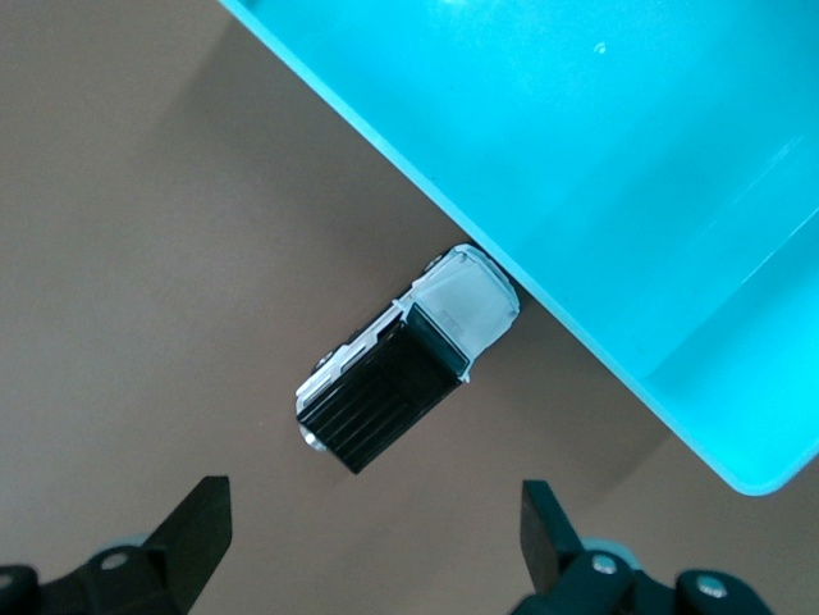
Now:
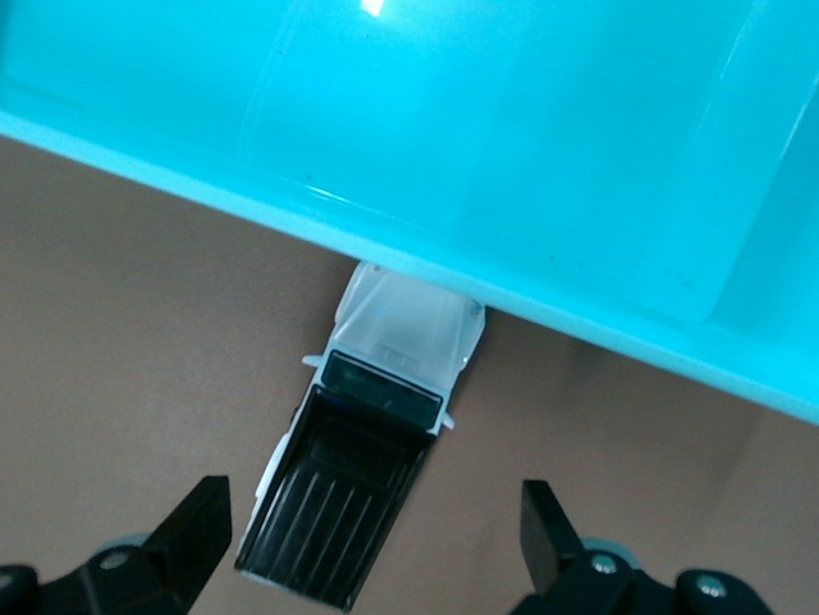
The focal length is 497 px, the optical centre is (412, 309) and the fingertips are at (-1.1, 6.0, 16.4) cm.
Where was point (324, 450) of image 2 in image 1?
[390, 363]
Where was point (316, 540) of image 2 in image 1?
[359, 419]
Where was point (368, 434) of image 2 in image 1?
[422, 364]
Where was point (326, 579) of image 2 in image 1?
[354, 446]
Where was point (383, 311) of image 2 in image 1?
[456, 290]
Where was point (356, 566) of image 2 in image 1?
[377, 445]
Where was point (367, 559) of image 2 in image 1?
[385, 442]
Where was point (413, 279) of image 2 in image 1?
[484, 277]
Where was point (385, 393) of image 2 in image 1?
[437, 343]
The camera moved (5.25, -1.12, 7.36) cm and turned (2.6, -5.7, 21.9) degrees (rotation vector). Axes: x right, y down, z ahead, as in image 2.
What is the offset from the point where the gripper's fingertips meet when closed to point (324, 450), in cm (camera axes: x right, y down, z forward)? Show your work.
Match in image 1: (390, 363)
Lens distortion: small
Without the rotation = (390, 363) rotated by (-2.6, 5.7, -21.9) degrees = (465, 381)
Disparity in x = 465 - 324 = 141 px
Pixels from centre = 465 - 412 = 53 px
Depth = (focal length * move right - pixels from centre * move ahead) / disparity = (497 * 5.25 - 53 * 7.36) / 141 = (2609.25 - 390.08) / 141 = 2219.17 / 141 = 15.7 cm
Right of the camera = (x - centre x) * depth / focal length = (324 - 412) * 15.7 / 497 = -2.8 cm
Down from the camera = (y - centre y) * depth / focal length = (450 - 309) * 15.7 / 497 = 4.5 cm
Offset = (right, down, depth) - fingertips = (-2.8, 4.5, 15.7) - (-1.1, 6.0, 16.4) = (-1.7, -1.5, -0.7) cm
Between the fingers? maybe
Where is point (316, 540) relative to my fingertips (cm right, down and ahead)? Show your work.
Match in image 1: (359, 419)
Lens distortion: small
Without the rotation = (359, 419) rotated by (-2.6, 5.7, -21.9) degrees = (457, 445)
Disparity in x = 457 - 316 = 141 px
Pixels from centre = 457 - 412 = 45 px
Depth = (focal length * move right - pixels from centre * move ahead) / disparity = (497 * 5.25 - 45 * 7.36) / 141 = (2609.25 - 331.2) / 141 = 2278.05 / 141 = 16.2 cm
Right of the camera = (x - centre x) * depth / focal length = (316 - 412) * 16.2 / 497 = -3.1 cm
Down from the camera = (y - centre y) * depth / focal length = (540 - 309) * 16.2 / 497 = 7.5 cm
Offset = (right, down, depth) - fingertips = (-3.1, 7.5, 16.2) - (-1.1, 6.0, 16.4) = (-2.0, 1.5, -0.2) cm
Between the fingers? maybe
